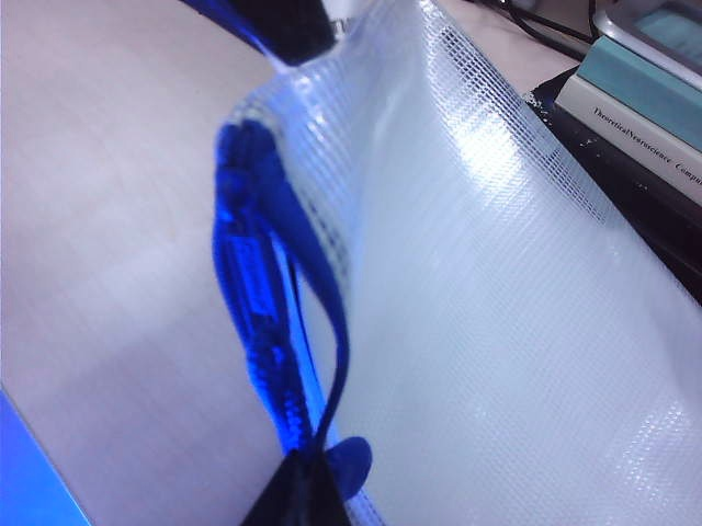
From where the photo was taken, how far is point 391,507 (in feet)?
0.672

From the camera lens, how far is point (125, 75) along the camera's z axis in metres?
0.344

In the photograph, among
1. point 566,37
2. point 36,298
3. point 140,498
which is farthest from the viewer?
point 566,37

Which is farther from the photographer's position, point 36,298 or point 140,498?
point 36,298

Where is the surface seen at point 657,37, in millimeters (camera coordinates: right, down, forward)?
(206, -153, 342)

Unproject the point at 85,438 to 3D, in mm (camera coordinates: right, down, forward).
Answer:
(-107, 70, 197)

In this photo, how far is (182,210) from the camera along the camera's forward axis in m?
0.280

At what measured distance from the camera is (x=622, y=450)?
242mm

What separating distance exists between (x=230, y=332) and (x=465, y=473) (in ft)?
0.409

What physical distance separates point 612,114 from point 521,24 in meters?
0.254

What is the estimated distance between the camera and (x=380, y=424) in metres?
0.223

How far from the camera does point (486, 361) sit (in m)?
0.248

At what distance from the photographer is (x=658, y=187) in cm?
32.0

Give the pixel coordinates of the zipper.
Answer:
[258, 308]

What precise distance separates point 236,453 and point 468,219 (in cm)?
16.6

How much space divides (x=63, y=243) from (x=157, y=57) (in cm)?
18.0

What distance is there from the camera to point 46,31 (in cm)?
35.5

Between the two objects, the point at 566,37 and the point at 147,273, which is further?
the point at 566,37
